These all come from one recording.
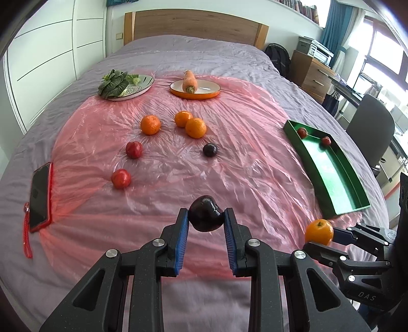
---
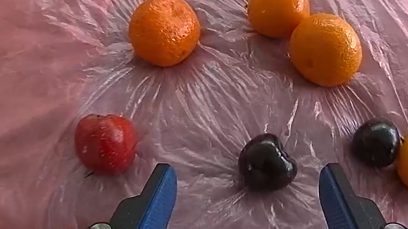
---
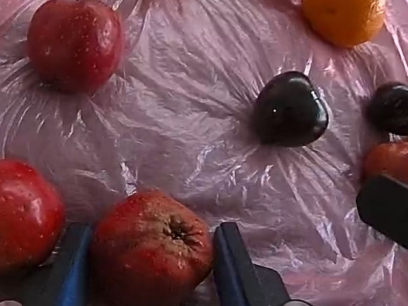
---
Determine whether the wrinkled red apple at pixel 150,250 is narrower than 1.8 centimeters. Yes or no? No.
